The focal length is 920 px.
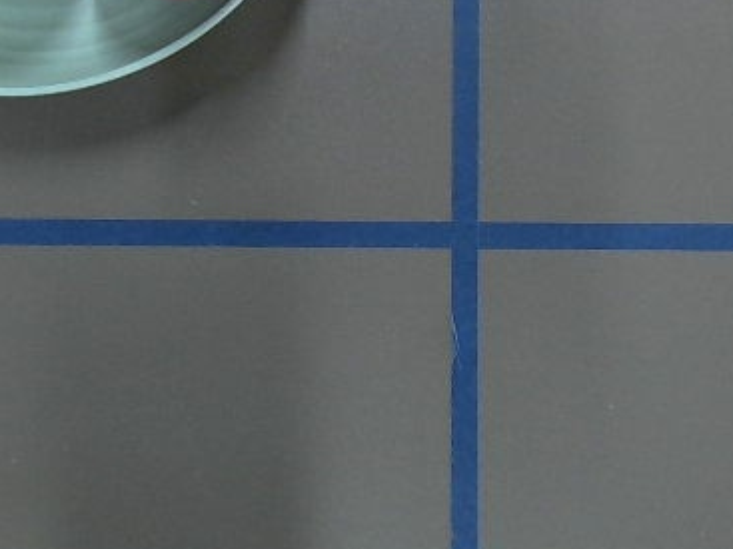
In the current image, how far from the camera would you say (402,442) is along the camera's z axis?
351 millimetres

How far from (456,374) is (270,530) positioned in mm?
90

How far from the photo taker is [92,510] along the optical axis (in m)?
0.35

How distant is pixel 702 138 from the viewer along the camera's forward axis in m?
0.35

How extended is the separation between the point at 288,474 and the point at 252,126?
0.431 feet

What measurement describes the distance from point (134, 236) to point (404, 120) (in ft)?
0.37

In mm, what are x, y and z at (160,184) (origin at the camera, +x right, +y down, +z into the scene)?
(-79, -34, 349)

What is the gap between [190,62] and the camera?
0.35 metres

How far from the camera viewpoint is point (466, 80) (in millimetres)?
349

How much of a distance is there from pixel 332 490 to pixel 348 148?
0.13 m

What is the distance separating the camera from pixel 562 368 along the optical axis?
35.1 centimetres

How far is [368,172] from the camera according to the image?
0.35m

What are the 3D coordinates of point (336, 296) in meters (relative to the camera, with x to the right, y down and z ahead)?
(-0.011, 0.008, 0.350)

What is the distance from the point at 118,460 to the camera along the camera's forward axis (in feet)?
1.15

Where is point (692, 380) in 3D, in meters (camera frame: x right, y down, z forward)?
(0.121, 0.039, 0.351)

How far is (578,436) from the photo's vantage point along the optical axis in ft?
1.15

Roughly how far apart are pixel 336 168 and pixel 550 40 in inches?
3.77

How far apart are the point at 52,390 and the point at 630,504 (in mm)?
219
